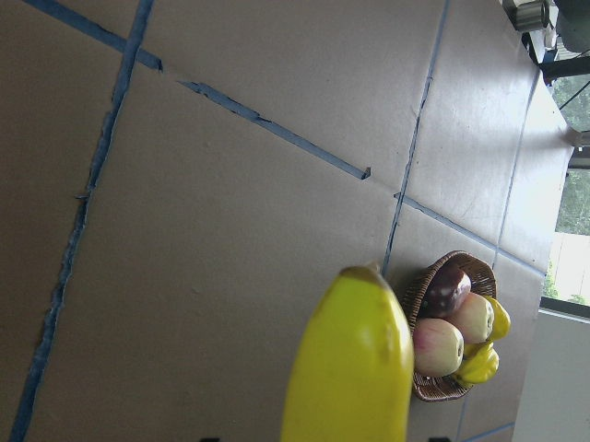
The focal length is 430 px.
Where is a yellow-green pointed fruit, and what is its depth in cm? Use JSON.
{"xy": [348, 391], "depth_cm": 11.2}
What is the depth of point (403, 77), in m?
0.553
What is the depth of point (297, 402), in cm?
11.6
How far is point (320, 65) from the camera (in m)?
0.443
